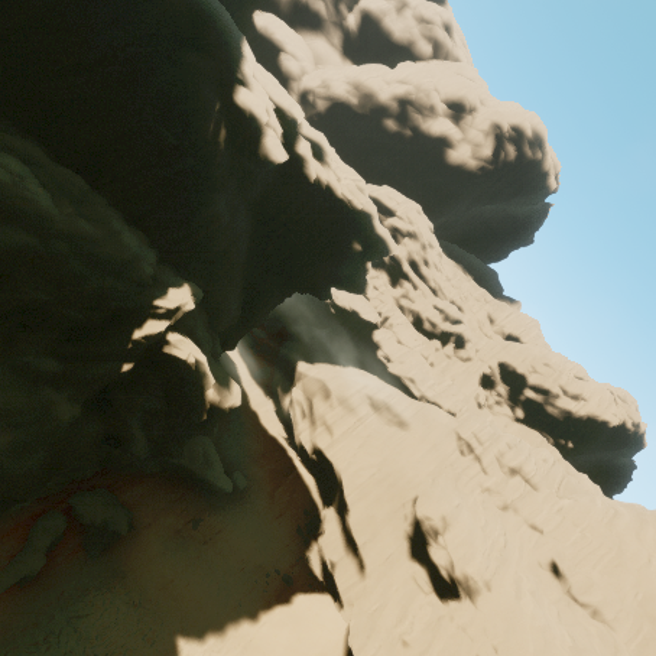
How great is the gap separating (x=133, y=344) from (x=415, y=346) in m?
35.9

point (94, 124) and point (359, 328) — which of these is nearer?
point (94, 124)

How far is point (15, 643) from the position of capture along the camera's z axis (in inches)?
630

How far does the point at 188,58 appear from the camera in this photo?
805 inches

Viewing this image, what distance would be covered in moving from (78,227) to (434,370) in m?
39.6

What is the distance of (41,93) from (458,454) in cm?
3600

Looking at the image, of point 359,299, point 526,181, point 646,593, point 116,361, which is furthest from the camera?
point 526,181

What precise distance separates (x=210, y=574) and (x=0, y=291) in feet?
64.4

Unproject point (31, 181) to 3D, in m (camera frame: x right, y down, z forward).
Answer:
(-10.59, -5.19, 16.26)

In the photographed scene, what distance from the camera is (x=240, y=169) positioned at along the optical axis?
2458cm

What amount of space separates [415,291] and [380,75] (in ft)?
129

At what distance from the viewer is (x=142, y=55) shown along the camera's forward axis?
19790 mm

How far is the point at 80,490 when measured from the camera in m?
21.0

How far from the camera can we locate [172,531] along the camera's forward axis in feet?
83.6

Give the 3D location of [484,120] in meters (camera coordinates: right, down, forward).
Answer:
(24.34, -32.20, 75.74)

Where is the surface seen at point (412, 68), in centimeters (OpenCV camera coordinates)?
(1317, -4076, 7641)

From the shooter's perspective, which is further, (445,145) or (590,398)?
(445,145)

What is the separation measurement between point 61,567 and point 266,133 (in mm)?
22771

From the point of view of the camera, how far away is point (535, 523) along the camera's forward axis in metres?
34.2

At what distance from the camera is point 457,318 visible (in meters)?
53.7

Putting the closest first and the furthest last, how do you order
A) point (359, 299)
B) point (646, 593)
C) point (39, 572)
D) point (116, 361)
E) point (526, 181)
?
point (116, 361) < point (39, 572) < point (646, 593) < point (359, 299) < point (526, 181)

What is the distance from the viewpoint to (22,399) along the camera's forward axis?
538 inches

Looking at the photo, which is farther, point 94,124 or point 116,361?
point 94,124
